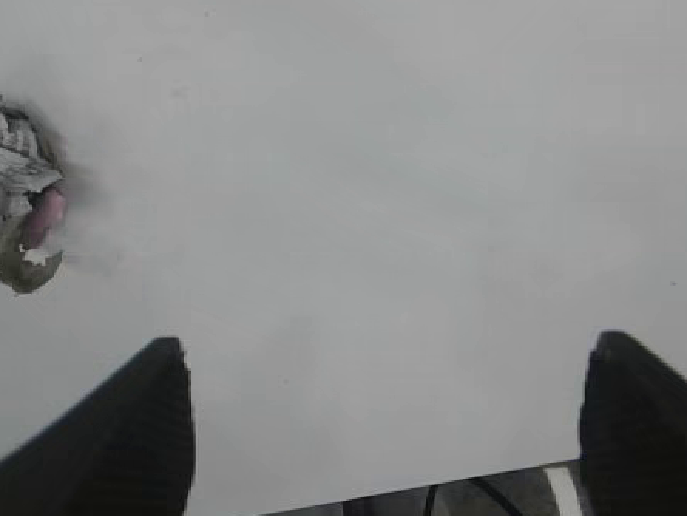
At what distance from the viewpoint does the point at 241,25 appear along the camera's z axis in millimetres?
282

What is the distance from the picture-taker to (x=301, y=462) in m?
0.331

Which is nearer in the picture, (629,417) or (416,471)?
(629,417)

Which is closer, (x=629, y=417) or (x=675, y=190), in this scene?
(x=629, y=417)

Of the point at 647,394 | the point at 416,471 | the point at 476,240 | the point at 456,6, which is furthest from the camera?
the point at 416,471

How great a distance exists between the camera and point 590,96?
29.2 centimetres

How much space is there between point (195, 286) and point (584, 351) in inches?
6.46

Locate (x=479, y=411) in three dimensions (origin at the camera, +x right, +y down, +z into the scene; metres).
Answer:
(0.058, 0.065, 0.327)

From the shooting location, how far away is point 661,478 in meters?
0.090

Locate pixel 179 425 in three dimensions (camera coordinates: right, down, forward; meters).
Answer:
(-0.023, 0.024, 0.113)

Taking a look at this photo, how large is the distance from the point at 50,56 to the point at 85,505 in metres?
0.237

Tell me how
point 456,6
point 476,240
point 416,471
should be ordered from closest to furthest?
1. point 456,6
2. point 476,240
3. point 416,471

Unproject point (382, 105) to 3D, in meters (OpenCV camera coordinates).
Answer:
(0.015, -0.059, 0.291)

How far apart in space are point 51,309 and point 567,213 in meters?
0.209

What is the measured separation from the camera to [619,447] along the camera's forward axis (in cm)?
10.3

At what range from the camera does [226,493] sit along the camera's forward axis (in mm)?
334

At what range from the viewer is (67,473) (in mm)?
84

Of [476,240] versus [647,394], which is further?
[476,240]

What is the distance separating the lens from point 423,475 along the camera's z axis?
334mm

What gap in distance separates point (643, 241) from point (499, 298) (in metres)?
0.064

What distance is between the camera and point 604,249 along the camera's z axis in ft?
1.013

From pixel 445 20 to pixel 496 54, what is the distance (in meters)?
0.024

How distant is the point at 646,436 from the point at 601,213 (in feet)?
0.737
